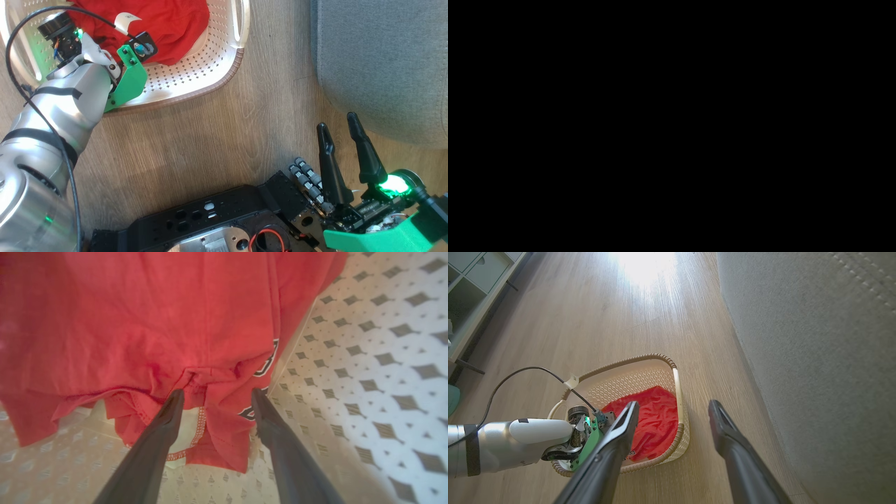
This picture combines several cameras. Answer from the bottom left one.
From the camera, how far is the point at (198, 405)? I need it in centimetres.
13.0 cm
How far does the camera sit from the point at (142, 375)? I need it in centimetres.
12.4 cm
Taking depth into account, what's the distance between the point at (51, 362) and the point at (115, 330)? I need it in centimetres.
5.2 cm
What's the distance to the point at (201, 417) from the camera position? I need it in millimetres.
136 mm
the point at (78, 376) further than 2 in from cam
Yes
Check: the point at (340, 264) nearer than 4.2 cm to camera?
No
